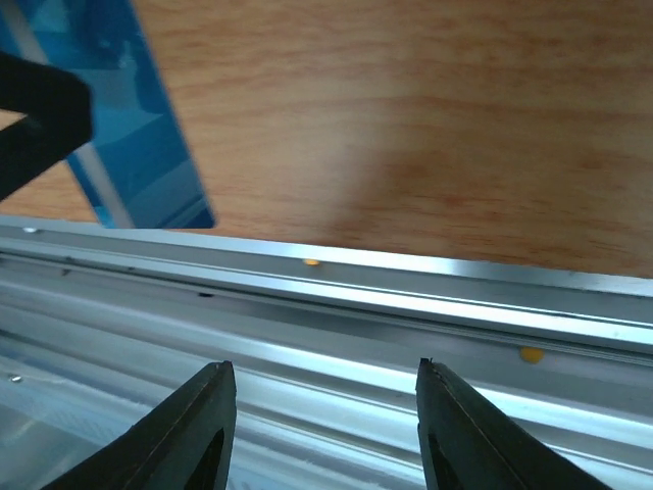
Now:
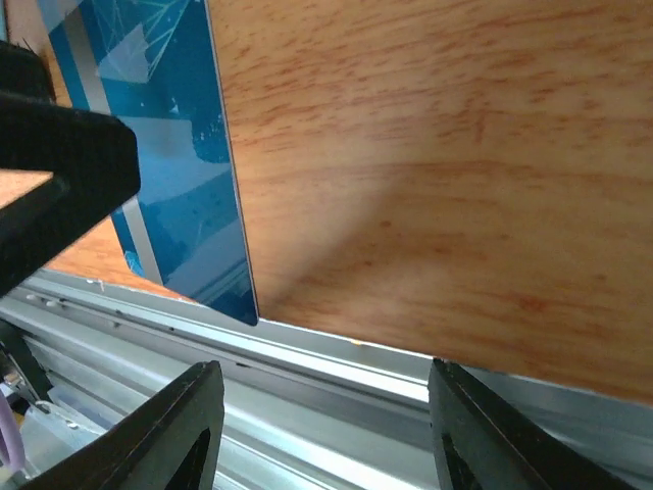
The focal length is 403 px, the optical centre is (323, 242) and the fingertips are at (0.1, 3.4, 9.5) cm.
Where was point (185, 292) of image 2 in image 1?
[150, 224]
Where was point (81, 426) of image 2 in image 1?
[27, 377]
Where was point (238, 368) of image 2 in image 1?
[203, 298]
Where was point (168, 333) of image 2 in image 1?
[127, 273]
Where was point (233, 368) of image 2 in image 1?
[198, 298]
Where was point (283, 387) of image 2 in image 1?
[252, 308]
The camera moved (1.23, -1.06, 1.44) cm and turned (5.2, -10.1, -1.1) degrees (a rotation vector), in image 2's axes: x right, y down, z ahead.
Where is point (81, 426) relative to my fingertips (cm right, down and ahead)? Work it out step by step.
In image 1: (27, 377)
Lens distortion: small
Without the rotation = (27, 377) rotated by (-5.2, 10.1, 1.1) degrees = (115, 398)
Disparity in x = 115 - 81 = 34 px
Pixels from centre = 115 - 323 = -208 px
Depth = (focal length × move right - pixels from centre × move ahead) / disparity = (403 × 1.23 - (-208) × 1.44) / 34 = (495.69 - (-299.52)) / 34 = 795.21 / 34 = 23.4 cm
Right of the camera ≈ -14.3 cm
Down from the camera ≈ 10.9 cm
Offset = (right, down, depth) - fingertips = (-14.3, 10.9, 23.4) - (0.1, 3.4, 9.5) = (-14.4, 7.5, 13.9) cm
Between the fingers? no
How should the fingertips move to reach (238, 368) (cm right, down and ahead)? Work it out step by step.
In image 1: (203, 298)
Lens distortion: small
Without the rotation = (203, 298) rotated by (-5.2, 10.1, 1.1) degrees = (275, 332)
Disparity in x = 275 - 238 = 37 px
Pixels from centre = 275 - 323 = -48 px
Depth = (focal length × move right - pixels from centre × move ahead) / disparity = (403 × 1.23 - (-48) × 1.44) / 37 = (495.69 - (-69.12)) / 37 = 564.81 / 37 = 15.3 cm
Right of the camera = (x - centre x) × depth / focal length = (238 - 323) × 15.3 / 403 = -3.2 cm
Down from the camera = (y - centre y) × depth / focal length = (368 - 242) × 15.3 / 403 = 4.8 cm
Offset = (right, down, depth) - fingertips = (-3.2, 4.8, 15.3) - (0.1, 3.4, 9.5) = (-3.3, 1.4, 5.8) cm
Between the fingers? no
